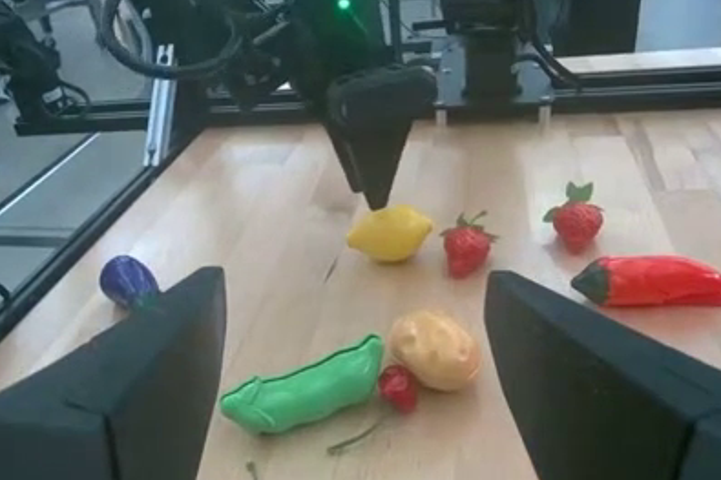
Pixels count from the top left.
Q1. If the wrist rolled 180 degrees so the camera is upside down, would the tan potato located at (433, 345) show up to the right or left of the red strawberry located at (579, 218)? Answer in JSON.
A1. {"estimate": "right"}

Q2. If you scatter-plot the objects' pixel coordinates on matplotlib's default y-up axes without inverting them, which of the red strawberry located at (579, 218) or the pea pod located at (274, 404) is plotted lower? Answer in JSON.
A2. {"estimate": "the red strawberry"}

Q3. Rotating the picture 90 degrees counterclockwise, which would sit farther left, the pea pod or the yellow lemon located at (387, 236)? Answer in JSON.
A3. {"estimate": "the yellow lemon"}

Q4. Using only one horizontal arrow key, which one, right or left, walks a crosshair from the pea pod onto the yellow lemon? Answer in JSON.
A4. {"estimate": "right"}

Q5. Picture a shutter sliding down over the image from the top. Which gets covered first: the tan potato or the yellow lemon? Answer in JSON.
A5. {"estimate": "the yellow lemon"}

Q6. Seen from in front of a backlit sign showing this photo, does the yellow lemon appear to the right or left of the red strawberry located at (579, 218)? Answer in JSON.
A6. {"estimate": "left"}

